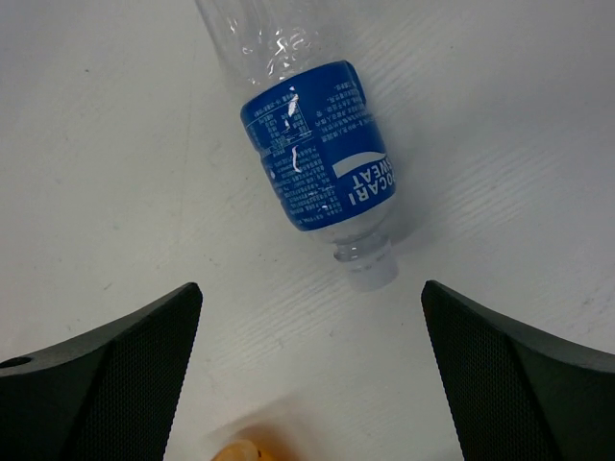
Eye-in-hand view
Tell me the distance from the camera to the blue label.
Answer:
17.0cm.
